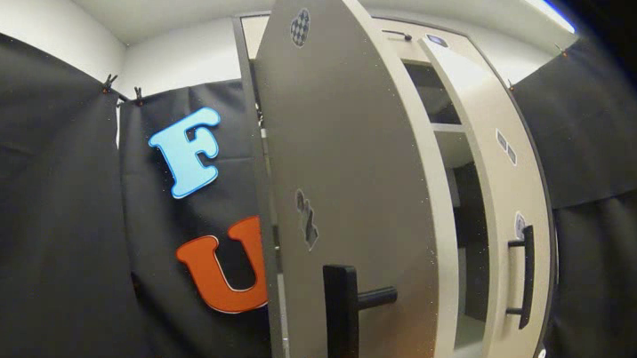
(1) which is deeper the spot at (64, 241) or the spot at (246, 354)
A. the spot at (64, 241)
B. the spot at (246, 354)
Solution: B
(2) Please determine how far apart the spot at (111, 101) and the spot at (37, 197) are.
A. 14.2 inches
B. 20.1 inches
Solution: B
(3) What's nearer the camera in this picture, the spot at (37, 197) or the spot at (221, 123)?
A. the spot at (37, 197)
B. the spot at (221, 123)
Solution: A
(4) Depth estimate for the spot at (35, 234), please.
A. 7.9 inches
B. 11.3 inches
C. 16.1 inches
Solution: C
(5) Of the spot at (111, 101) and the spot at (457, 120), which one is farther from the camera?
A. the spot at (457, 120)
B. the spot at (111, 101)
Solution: B
